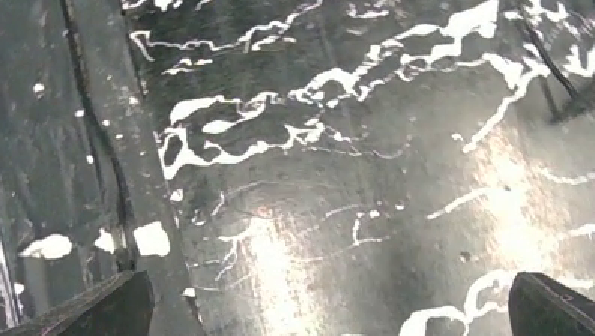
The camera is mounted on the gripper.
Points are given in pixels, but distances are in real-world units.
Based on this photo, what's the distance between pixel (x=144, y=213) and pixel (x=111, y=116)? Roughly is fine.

Just about 2 inches.

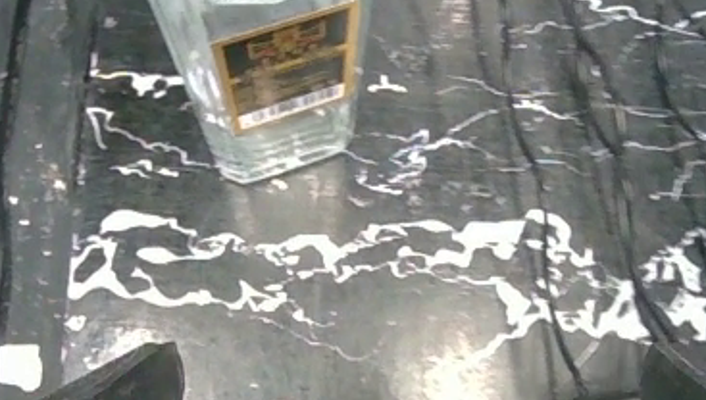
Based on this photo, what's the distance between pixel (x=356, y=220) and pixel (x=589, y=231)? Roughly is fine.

Just about 4 inches.

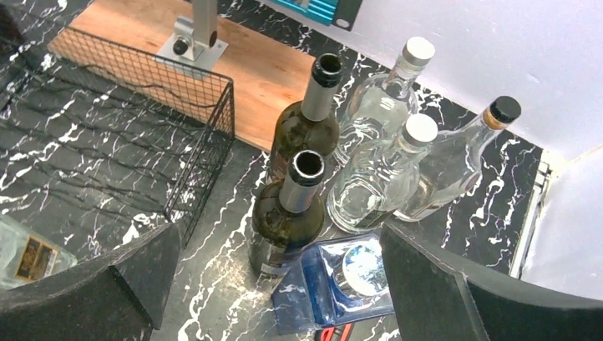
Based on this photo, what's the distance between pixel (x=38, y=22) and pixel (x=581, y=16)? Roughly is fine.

Just about 35 inches.

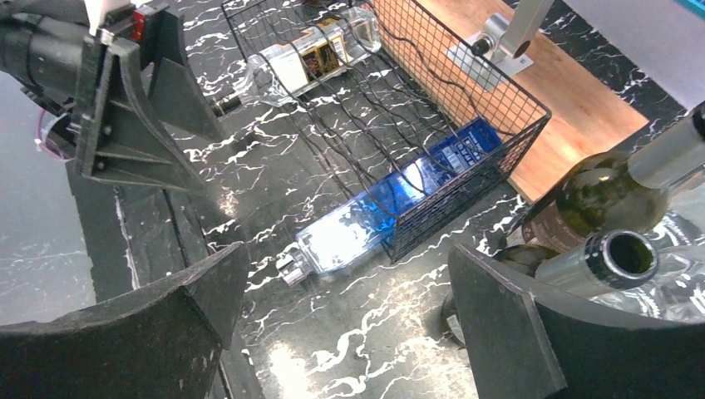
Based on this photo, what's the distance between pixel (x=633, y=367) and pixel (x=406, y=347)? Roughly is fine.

Just about 16 inches.

